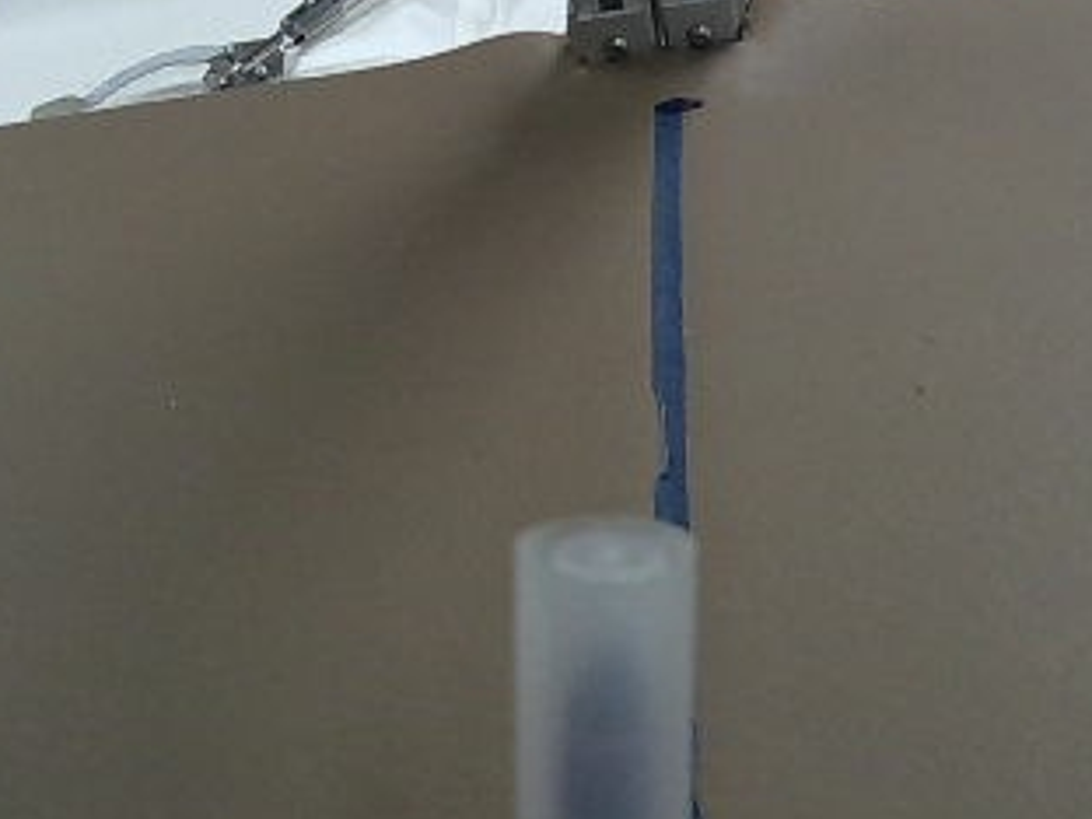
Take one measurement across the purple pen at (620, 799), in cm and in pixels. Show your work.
True size ≈ 1.6 cm
Edge pixels: (519, 799), (691, 799)
Size in the image = 691 - 519 = 172 px
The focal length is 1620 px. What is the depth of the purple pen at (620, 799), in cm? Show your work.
Depth = focal length × true size / size in the image = 1620 × 1.6 / 172 = 15.1 cm
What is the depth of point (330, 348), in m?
0.553
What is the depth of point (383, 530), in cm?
48.4
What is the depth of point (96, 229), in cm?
64.0
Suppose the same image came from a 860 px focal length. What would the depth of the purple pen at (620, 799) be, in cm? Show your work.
Depth = focal length × true size / size in the image = 860 × 1.6 / 172 = 8.0 cm
